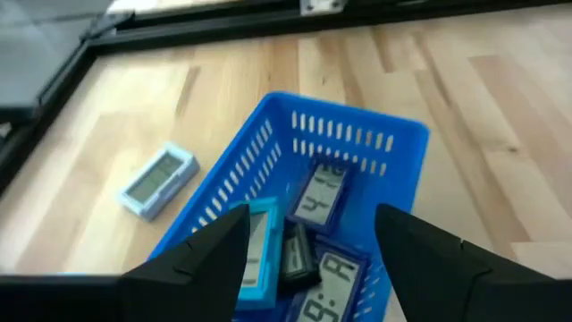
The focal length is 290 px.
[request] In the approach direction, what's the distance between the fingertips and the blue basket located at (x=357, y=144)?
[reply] 0.10m.
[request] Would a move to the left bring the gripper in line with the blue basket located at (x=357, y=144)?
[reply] No.
